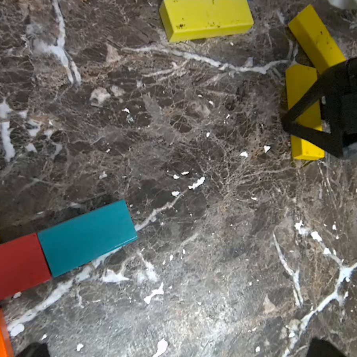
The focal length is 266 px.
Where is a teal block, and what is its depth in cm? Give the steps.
Position in the image: (87, 236)
Opposite edges: (79, 216), (96, 258)
Apparent size = sqrt((96 - 79)^2 + (258 - 216)^2) = 45 px
Physical size ≈ 2.9 cm
Depth = focal length * physical size / apparent size = 266 * 2.9 / 45 = 17.1 cm
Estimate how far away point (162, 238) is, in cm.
21.3
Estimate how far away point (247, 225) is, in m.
0.245
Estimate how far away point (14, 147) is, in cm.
18.3
